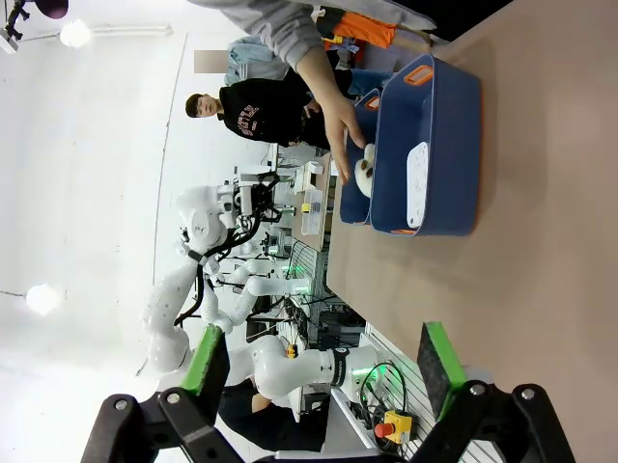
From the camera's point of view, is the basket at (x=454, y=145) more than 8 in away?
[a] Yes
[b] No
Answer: [a] Yes
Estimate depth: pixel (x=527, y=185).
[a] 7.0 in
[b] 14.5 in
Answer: [b] 14.5 in
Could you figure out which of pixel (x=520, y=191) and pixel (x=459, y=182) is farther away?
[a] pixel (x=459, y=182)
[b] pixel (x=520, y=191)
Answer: [a] pixel (x=459, y=182)
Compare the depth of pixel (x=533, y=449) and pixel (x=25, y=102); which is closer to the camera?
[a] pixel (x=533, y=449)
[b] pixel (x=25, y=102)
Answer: [a] pixel (x=533, y=449)
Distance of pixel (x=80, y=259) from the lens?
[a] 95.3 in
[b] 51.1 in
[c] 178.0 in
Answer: [c] 178.0 in
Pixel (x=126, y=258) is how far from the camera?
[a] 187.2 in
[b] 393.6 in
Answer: [a] 187.2 in
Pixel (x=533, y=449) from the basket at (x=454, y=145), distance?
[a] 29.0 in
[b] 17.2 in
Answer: [b] 17.2 in
